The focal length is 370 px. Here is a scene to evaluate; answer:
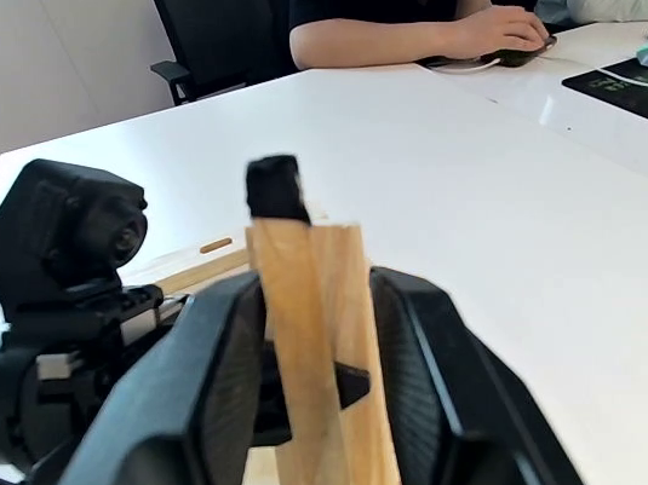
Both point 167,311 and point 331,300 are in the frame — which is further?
point 167,311

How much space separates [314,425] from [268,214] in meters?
0.057

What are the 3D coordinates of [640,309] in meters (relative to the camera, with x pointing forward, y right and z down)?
(0.276, 0.231, 0.049)

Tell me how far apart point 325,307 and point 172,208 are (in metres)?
0.376

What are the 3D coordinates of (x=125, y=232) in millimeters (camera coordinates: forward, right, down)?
(115, -63, -3)

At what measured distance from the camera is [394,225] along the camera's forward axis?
1.209 feet

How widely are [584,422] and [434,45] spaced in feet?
1.954

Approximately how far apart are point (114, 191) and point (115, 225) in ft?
0.034

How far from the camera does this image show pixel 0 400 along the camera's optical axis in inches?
3.89

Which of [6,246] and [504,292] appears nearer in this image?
[6,246]

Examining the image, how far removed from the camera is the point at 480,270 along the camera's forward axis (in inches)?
12.46

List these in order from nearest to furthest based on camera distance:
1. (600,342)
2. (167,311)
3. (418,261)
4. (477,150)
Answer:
1. (167,311)
2. (600,342)
3. (418,261)
4. (477,150)

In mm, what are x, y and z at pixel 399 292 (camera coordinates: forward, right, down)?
(77, 16, 10)

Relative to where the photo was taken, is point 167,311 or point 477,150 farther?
point 477,150

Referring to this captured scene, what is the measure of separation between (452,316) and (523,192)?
14.66 inches

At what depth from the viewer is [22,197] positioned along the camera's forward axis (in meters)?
0.096

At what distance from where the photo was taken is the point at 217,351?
2.49 inches

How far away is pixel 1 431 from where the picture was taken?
9.6 centimetres

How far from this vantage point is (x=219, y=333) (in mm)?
67

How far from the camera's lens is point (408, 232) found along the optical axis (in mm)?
359

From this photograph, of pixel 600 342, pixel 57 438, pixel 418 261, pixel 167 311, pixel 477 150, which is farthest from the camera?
pixel 477 150

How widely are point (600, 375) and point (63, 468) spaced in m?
0.291

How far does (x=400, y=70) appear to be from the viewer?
670 millimetres
